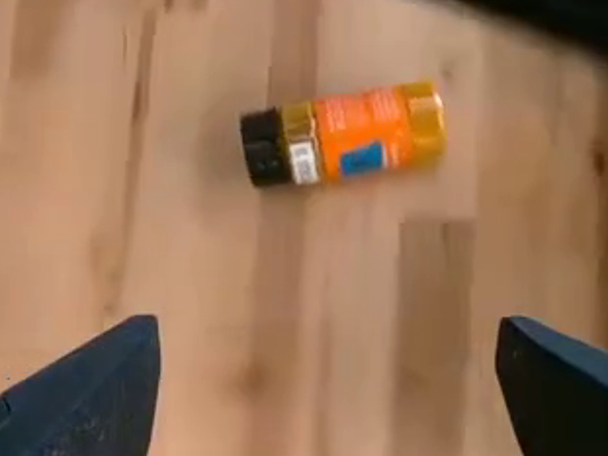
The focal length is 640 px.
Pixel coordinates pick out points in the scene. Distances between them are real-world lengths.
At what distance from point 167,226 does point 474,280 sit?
7.49 inches

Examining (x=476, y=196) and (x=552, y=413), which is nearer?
(x=552, y=413)

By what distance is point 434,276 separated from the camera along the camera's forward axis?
0.38 meters

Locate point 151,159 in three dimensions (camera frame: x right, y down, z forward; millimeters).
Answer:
(-98, -44, 401)

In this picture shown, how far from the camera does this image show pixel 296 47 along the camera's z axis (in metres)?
0.40

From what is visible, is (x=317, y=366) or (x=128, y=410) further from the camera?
(x=317, y=366)

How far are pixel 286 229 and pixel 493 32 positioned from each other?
17.5cm

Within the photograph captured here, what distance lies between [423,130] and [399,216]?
5.9cm

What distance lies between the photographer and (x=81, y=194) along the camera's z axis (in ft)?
1.32

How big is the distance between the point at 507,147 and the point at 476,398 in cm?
14.9

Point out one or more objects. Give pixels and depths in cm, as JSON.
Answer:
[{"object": "orange jar", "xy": [343, 136], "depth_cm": 34.7}]

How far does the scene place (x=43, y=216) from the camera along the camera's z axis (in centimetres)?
40.2

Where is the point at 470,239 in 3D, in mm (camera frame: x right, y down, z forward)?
(98, 7, 382)

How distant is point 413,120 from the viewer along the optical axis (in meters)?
0.35

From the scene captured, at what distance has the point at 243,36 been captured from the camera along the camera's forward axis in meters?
0.41

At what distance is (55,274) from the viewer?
397mm

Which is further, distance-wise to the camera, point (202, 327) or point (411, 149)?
point (202, 327)

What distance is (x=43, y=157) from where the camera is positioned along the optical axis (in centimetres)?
40.6
